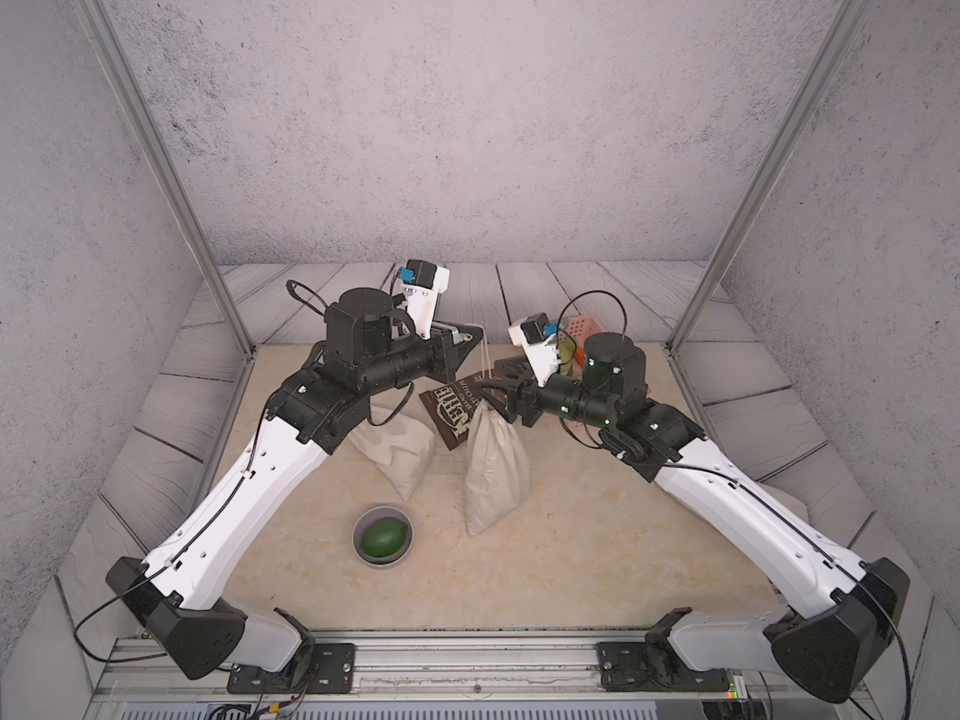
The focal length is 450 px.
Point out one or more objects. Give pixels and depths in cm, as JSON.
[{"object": "aluminium base rail", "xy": [492, 664], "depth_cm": 75.8}]
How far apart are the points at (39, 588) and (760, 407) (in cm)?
128.4
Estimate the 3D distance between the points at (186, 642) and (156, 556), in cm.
7.8
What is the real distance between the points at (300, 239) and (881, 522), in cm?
118.3
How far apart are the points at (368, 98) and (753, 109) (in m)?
0.708
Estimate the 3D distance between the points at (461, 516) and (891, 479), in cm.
69.0
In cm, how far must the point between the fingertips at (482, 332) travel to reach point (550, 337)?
9.2
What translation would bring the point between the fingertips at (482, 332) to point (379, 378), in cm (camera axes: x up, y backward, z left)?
-6.3, 10.6, 12.8
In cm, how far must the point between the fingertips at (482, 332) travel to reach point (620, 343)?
17.9
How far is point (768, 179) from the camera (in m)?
0.898
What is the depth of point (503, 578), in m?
0.849
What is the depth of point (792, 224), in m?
0.866
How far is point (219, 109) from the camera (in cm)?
82.8
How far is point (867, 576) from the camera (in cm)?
40.7
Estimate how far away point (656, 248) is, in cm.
105.4
